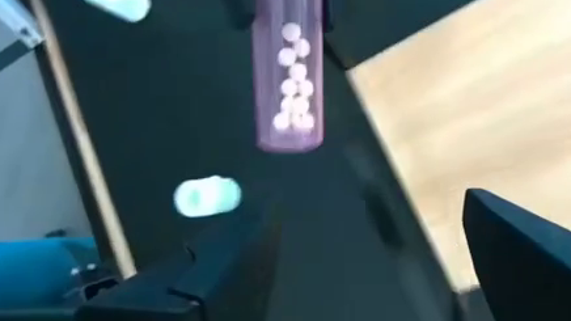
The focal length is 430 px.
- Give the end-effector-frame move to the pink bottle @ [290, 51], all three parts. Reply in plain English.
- Head 2.7 centimetres to the left, 3.5 centimetres up and 4.1 centimetres forward.
